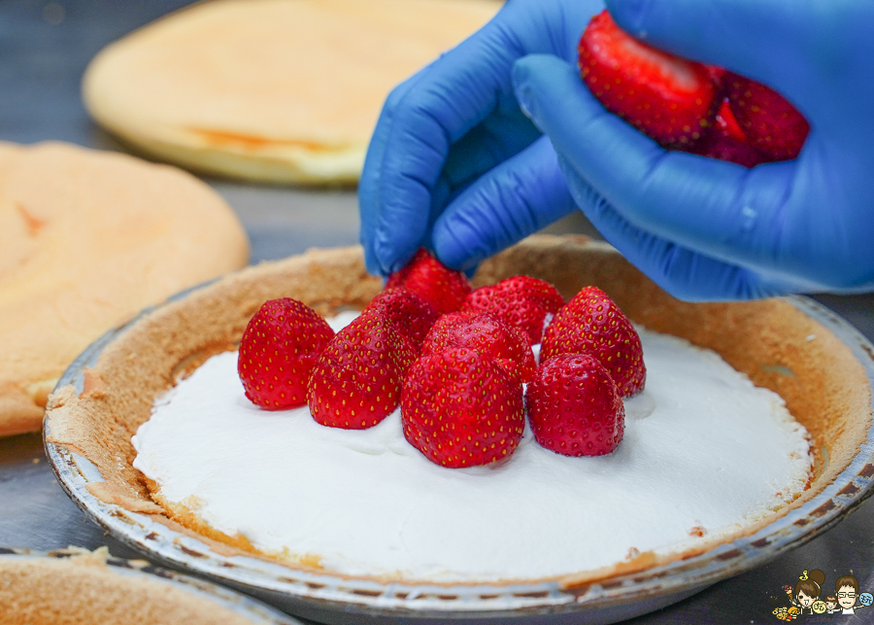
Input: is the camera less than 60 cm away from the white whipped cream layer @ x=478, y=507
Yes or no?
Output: Yes.
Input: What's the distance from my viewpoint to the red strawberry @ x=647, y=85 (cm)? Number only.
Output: 28.7
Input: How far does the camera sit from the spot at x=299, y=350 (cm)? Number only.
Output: 36.9
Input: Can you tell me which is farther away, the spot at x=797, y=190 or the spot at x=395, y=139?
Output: spot at x=395, y=139
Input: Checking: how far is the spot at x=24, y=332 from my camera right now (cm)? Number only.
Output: 43.5
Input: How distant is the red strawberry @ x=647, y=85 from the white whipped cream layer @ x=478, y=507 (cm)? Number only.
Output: 11.5
